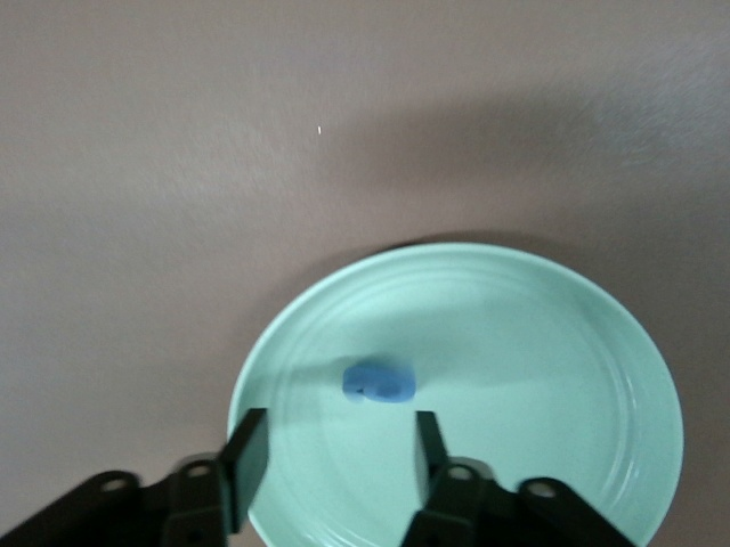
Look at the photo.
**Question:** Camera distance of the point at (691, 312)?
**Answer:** 0.199 m

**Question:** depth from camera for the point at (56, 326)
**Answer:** 0.223 m

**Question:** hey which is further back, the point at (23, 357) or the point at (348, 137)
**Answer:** The point at (23, 357)

